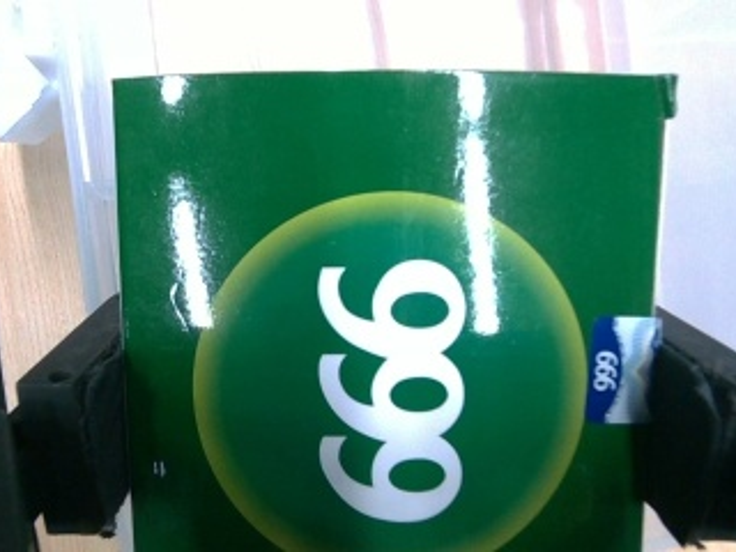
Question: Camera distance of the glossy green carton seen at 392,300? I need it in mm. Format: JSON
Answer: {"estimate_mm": 71}

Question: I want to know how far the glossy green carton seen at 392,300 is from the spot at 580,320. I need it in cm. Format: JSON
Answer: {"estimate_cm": 3}

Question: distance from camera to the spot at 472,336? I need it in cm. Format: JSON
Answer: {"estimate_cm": 7}

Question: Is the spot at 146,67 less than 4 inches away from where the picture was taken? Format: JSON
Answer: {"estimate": false}

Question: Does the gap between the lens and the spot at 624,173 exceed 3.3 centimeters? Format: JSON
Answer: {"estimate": true}

